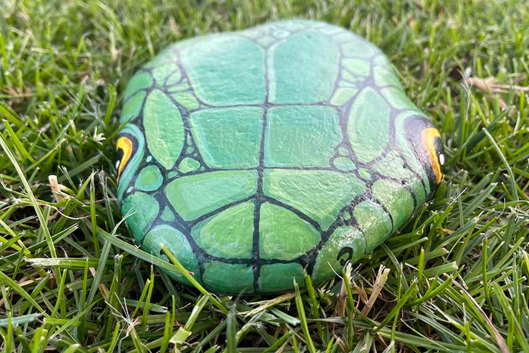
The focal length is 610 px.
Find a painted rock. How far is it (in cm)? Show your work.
Location: (271, 155)
Opposite edges: (119, 169), (438, 138)
Size in the image = sqrt((438 - 119)**2 + (169 - 138)**2) = 321 px
Physical size ~ 10.5 cm
Distance = focal length * physical size / size in the image = 610 * 10.5 / 321 = 20.0 cm
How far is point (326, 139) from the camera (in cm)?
20.2
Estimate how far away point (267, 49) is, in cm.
23.6
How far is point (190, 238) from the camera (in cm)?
18.3
